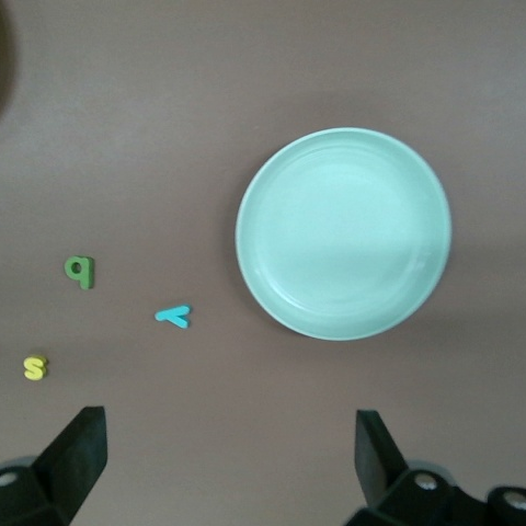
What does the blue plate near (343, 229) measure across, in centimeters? 19.9 cm wide.
